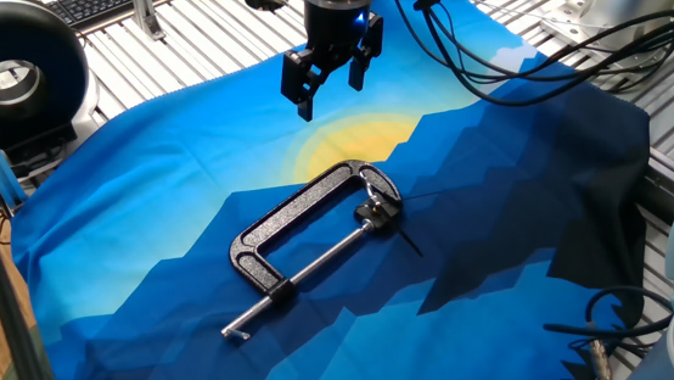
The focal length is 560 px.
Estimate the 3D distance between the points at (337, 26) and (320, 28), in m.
0.020
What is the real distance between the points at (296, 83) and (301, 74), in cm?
1.1
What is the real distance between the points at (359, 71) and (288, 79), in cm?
11.4
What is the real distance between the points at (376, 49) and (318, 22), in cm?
12.5
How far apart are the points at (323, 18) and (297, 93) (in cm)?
9.2
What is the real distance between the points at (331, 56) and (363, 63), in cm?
7.5
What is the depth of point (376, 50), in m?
0.723
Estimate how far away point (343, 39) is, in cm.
63.1
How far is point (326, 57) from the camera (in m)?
0.665
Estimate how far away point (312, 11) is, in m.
0.620
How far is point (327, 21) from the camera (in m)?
0.614
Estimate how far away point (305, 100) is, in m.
0.697
